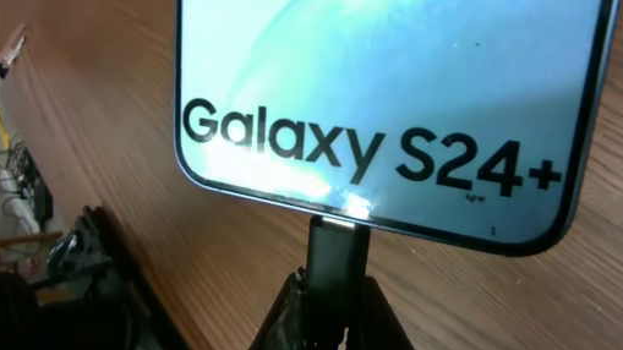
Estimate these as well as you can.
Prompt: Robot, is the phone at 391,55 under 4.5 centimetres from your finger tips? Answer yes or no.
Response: No.

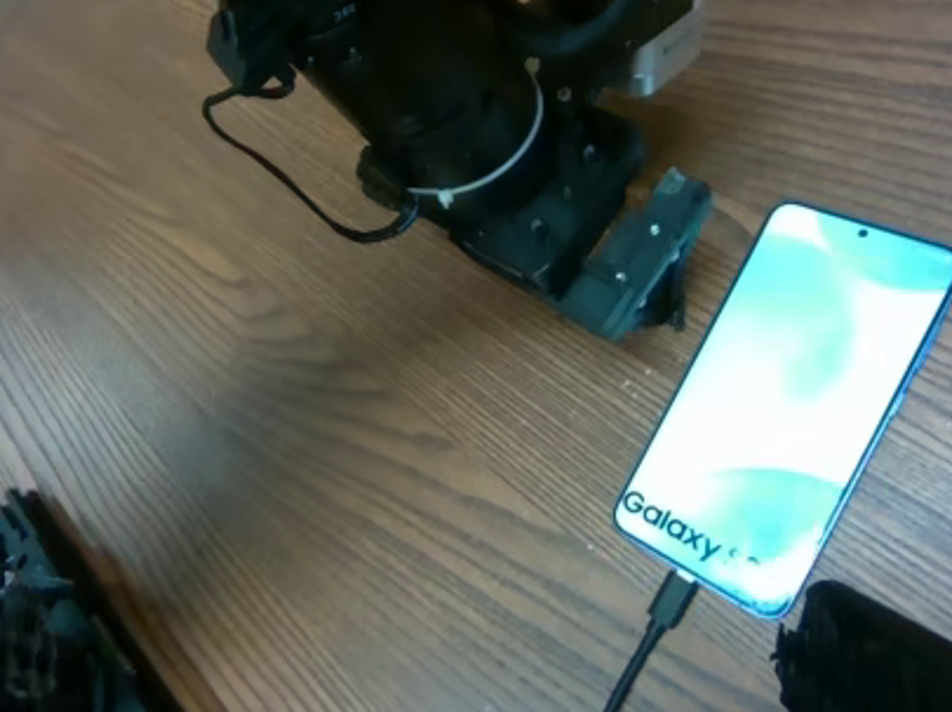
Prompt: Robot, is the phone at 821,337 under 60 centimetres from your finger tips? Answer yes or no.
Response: Yes.

